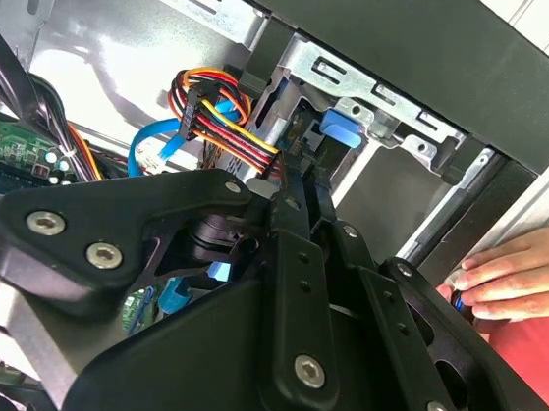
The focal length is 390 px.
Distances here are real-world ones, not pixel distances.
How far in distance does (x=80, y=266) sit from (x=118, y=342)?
0.048ft

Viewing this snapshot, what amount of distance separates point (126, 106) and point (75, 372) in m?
0.266

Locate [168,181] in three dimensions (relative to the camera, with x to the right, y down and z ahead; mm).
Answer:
(-27, -6, 100)

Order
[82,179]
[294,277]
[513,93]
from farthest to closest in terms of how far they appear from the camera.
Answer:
[82,179], [513,93], [294,277]

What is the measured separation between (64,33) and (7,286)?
25.5cm

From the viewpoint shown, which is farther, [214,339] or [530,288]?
[530,288]

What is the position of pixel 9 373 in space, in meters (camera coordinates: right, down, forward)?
(-0.246, 0.156, 0.356)

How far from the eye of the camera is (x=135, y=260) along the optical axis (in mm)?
74

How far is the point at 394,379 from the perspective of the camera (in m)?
0.073

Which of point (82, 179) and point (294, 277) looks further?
point (82, 179)

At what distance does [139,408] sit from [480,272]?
43.0 cm

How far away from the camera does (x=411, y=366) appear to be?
0.077 meters

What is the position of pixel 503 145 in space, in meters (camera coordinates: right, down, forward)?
(0.091, -0.024, 0.155)

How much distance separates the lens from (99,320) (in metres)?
0.071

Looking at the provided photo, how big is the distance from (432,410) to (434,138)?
0.371 feet

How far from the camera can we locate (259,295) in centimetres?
8.6

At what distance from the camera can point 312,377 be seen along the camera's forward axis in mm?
65

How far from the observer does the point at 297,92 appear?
16.6 cm

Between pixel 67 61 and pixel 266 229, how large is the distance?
24.3 cm

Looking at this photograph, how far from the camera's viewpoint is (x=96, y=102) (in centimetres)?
28.9

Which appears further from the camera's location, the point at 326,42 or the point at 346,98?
the point at 346,98

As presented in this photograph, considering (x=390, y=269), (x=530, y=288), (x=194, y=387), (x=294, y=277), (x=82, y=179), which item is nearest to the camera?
(x=194, y=387)

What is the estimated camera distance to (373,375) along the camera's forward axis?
0.264ft
